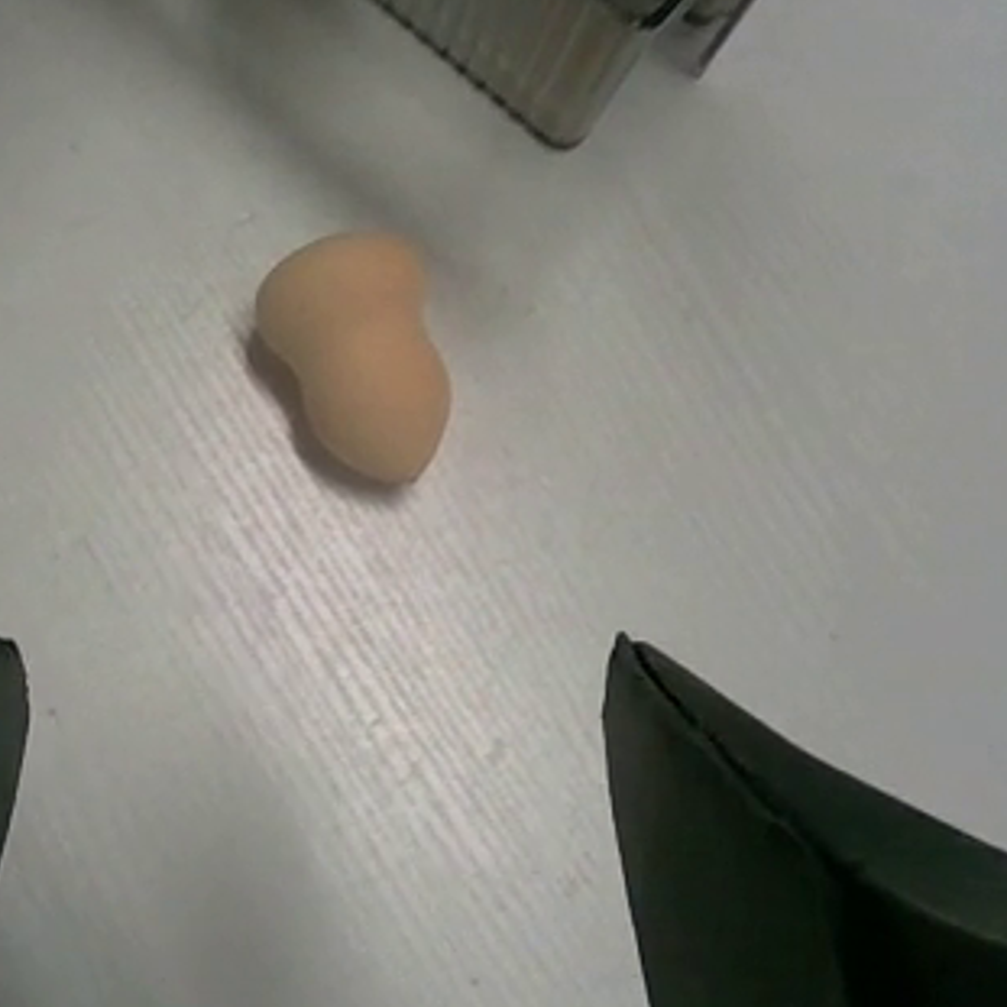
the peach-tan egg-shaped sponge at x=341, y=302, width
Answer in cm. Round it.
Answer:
3
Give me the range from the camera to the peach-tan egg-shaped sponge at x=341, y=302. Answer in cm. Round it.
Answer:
27
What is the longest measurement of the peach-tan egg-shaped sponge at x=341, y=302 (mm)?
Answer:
56
